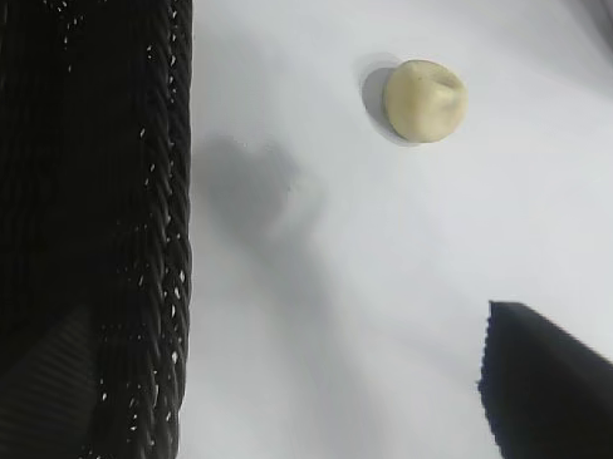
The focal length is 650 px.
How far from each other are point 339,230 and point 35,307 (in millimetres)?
247

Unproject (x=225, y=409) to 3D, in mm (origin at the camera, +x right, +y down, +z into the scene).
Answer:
(-52, 116, 426)

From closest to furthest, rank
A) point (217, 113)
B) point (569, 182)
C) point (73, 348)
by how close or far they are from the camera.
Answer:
point (73, 348), point (217, 113), point (569, 182)

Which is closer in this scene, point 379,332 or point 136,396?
point 136,396

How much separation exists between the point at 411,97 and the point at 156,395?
1.248ft

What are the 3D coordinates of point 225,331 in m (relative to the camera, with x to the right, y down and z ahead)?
(-0.055, 0.069, 0.440)

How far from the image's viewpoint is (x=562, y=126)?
0.716 m

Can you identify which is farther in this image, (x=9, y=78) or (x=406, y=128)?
(x=406, y=128)

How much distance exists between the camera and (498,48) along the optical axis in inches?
27.16

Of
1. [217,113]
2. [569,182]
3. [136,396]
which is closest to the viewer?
[136,396]

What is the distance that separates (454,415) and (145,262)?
0.333 meters

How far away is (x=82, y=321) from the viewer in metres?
0.116

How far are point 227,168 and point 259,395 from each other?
0.162 m

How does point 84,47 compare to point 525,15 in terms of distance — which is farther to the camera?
point 525,15

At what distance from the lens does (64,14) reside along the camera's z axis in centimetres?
38.9

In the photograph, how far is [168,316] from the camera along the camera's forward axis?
10.88 inches

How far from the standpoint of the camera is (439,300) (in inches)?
21.66

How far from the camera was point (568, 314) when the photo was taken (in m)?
0.636

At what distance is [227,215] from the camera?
0.464 meters

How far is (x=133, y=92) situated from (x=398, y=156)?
304 mm

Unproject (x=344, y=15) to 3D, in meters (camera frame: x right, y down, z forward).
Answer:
(0.035, -0.194, 0.579)

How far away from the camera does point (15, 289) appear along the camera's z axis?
327 mm

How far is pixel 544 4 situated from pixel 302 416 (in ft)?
1.891
